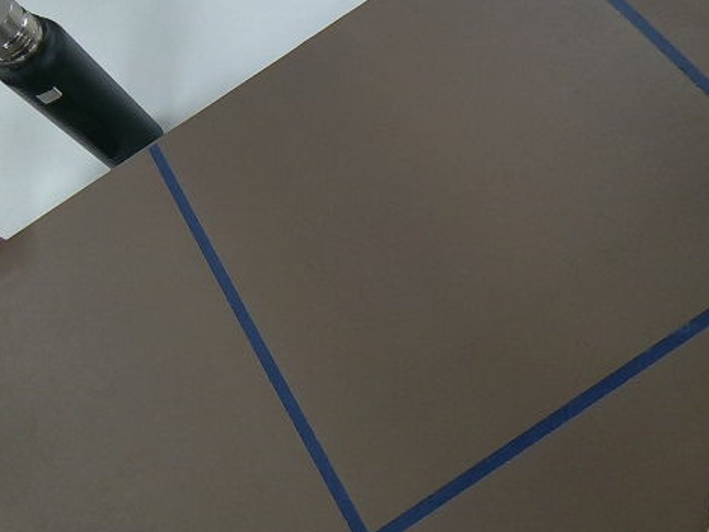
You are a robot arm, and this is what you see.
Work out which of the surface at (17, 215) and the black bottle @ (58, 74) is closer to the camera.
Of the surface at (17, 215) and the black bottle @ (58, 74), the shallower in depth is the black bottle @ (58, 74).
Work out which of the surface at (372, 141) and the surface at (575, 266) is closer to the camera.
Of the surface at (372, 141) and the surface at (575, 266), the shallower in depth is the surface at (575, 266).
Tell me how far it is between the black bottle @ (58, 74) and the surface at (321, 203). A rough figure will do.
The surface at (321, 203) lies at a distance from the black bottle @ (58, 74) of about 26 centimeters.
What distance is the surface at (321, 203) from the camera at? A rough figure will do.
In this image, the depth of the surface at (321, 203) is roughly 59 centimeters.
Give me the direct distance from the surface at (507, 108) to the surface at (661, 71). A rough figure will do.
The estimated distance from the surface at (661, 71) to the surface at (507, 108) is 12 centimeters.
What distance separates the surface at (507, 108) from the camera? A rough figure will do.
Seen from the camera, the surface at (507, 108) lies at a depth of 57 centimeters.
What's the distance to the surface at (661, 71) from the camera position? A rough figure will do.
The distance between the lens and the surface at (661, 71) is 55 centimeters.
distance from camera to the surface at (656, 53)? A rough figure will do.
The surface at (656, 53) has a depth from the camera of 55 centimeters.
